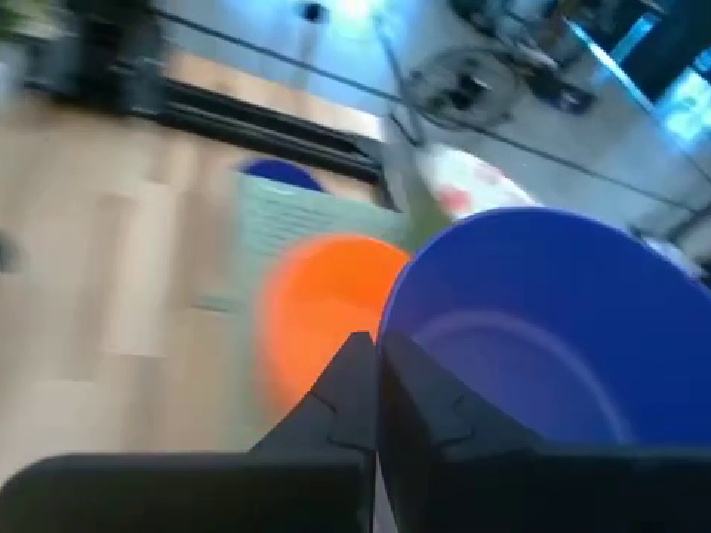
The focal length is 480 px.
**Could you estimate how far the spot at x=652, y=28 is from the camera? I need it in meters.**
About 4.094 m.

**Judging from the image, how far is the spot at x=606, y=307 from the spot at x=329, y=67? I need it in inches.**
About 109.4 in.

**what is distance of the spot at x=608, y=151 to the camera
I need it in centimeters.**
About 363.9 cm.

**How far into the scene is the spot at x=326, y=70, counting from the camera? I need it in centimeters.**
About 265.4 cm.

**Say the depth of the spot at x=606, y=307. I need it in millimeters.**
About 156 mm.

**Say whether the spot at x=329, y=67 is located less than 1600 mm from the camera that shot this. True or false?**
False.

